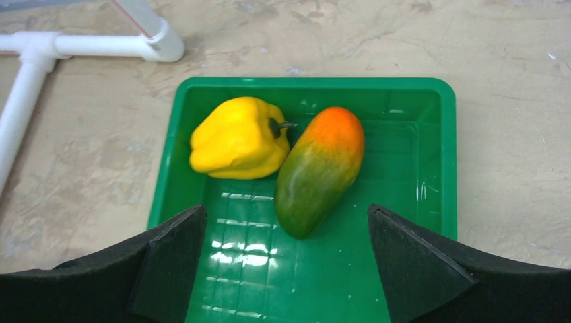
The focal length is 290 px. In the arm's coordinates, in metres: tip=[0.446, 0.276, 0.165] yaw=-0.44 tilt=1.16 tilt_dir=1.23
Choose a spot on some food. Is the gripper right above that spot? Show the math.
Food: pixel (320, 168)
Going straight down, the gripper lands at: (319, 240)
Gap right in the picture ≈ 0.009 m
Gap up in the picture ≈ 0.052 m
Picture right, in the arm's axes = (cos(yaw), sin(yaw)) = (cos(-0.44), sin(-0.44)) = (0.905, -0.426)
Picture up, in the arm's axes = (-sin(yaw), cos(yaw)) = (0.426, 0.905)
Move = gap right × picture right + gap up × picture up = 0.009 × (0.905, -0.426) + 0.052 × (0.426, 0.905) = (0.030, 0.043) m
New position = tip + move = (0.446, 0.276) + (0.030, 0.043) = (0.476, 0.319) m
Length of the move = √(0.030² + 0.043²) = 0.052 m
Lined up (within 0.02 m)? 0.052 ≥ 0.02, so no
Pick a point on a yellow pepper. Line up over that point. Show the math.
Yellow pepper: pixel (238, 140)
Going straight down, the gripper lands at: (319, 240)
Gap right in the picture ≈ -0.056 m
Gap up in the picture ≈ 0.075 m
Picture right, in the arm's axes = (cos(yaw), sin(yaw)) = (cos(-0.44), sin(-0.44)) = (0.905, -0.426)
Picture up, in the arm's axes = (-sin(yaw), cos(yaw)) = (0.426, 0.905)
Move = gap right × picture right + gap up × picture up = -0.056 × (0.905, -0.426) + 0.075 × (0.426, 0.905) = (-0.019, 0.092) m
New position = tip + move = (0.446, 0.276) + (-0.019, 0.092) = (0.427, 0.368) m
Length of the move = √((-0.019)² + 0.092²) = 0.094 m
Lined up before moving (within 0.02 m)? 0.094 ≥ 0.02, so no
